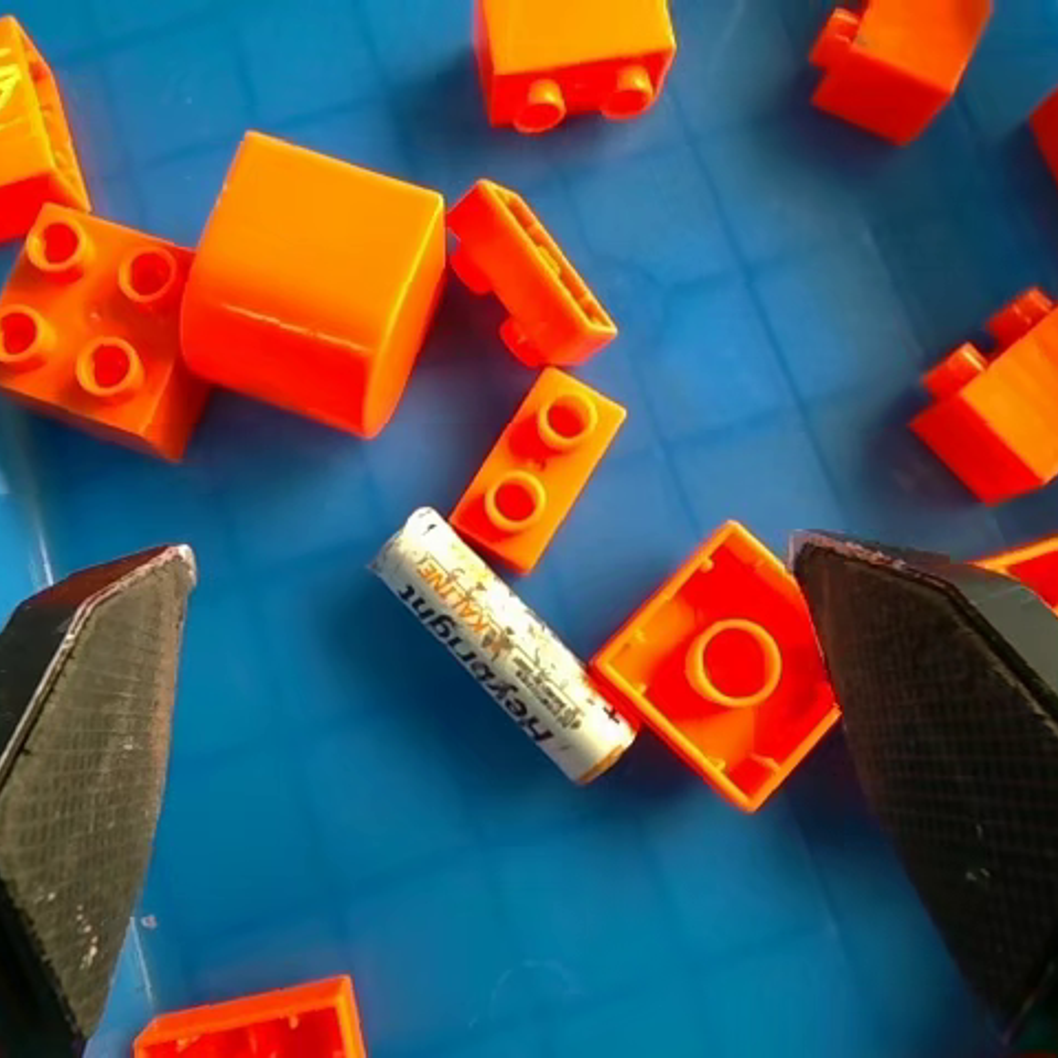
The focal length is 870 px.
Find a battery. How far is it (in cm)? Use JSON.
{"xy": [503, 644], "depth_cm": 12.6}
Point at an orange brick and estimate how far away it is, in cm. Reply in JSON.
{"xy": [536, 472], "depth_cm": 13.5}
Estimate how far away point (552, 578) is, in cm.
14.2
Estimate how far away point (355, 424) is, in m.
0.131
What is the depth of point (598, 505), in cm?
14.4
